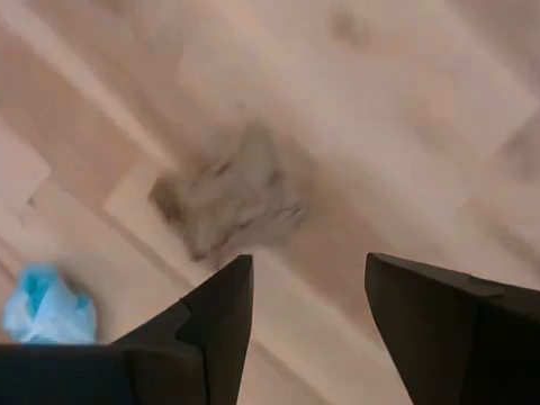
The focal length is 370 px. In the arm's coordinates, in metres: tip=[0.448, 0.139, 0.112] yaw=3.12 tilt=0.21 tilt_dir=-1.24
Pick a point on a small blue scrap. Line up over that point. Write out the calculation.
Small blue scrap: pixel (50, 315)
Where the gripper would land: (306, 205)
Error right in the image ≈ -0.142 m
Error up in the image ≈ -0.059 m
Image right, in the arm's axes = (cos(yaw), sin(yaw)) = (cos(3.12), sin(3.12)) = (-1.000, 0.022)
Image up, in the arm's axes = (-sin(yaw), cos(yaw)) = (-0.022, -1.000)
Move = error right · image right + error up · image up = -0.142 · (-1.000, 0.022) + (-0.059) · (-0.022, -1.000) = (0.143, 0.056) m
Target = tip + move = (0.448, 0.139) + (0.143, 0.056) = (0.591, 0.195) m
Length of the move = √(0.143² + 0.056²) = 0.154 m
Lined up already (within 0.02 m)? 0.154 ≥ 0.02, so no
